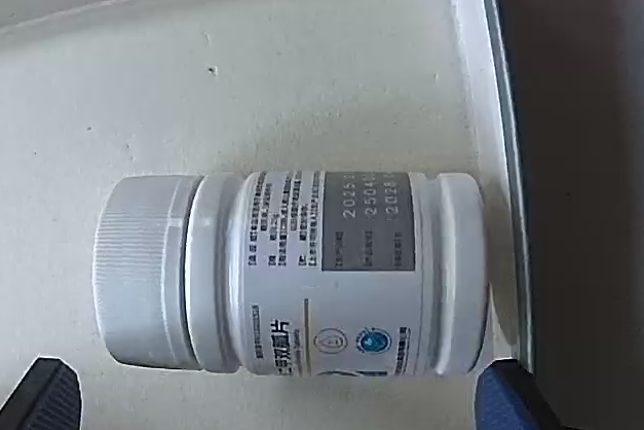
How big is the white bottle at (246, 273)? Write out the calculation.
Physical size ≈ 6.6 cm
Opposite edges: (93, 273), (485, 273)
Size in the image = 485 - 93 = 392 px
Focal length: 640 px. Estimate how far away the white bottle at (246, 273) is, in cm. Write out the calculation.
Depth = focal length · physical size / size in the image = 640 · 6.6 / 392 = 10.8 cm
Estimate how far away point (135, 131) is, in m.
0.14
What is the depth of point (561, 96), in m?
0.13
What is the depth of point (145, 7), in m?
0.14
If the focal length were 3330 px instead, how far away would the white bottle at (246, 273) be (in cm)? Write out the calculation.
Depth = focal length · physical size / size in the image = 3330 · 6.6 / 392 = 56.1 cm
